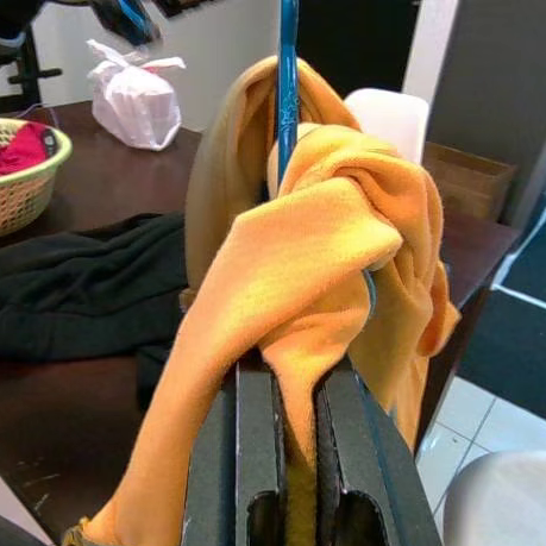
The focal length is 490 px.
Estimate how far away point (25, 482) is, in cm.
33.0
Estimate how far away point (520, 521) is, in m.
0.65
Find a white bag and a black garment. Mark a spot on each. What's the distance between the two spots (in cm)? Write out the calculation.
White bag: at (135, 104), depth ≈ 85.1 cm
Black garment: at (63, 296), depth ≈ 45.9 cm
Gap in the image plane ≈ 32.4 cm
Depth gap = 85.1 - 45.9 = 39.2 cm
Straight-line distance = √(gap in the image plane² + depth gap²) = √(32.4² + 39.2²) = 50.9 cm
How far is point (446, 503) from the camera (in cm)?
66.8
